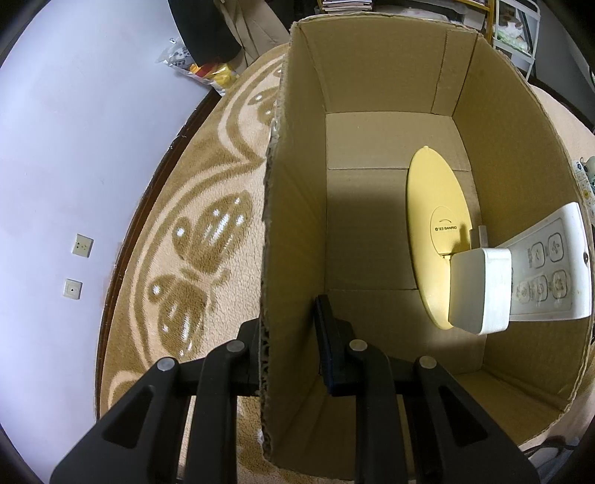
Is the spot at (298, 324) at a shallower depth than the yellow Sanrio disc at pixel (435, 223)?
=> Yep.
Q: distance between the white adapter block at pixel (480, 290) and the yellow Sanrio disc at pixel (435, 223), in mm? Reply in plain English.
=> The vector from the white adapter block at pixel (480, 290) to the yellow Sanrio disc at pixel (435, 223) has a length of 67mm.
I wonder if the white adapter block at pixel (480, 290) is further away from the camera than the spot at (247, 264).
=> Nope.
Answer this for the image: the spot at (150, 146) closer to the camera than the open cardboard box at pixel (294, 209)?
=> Nope.
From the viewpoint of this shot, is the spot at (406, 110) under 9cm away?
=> Nope.
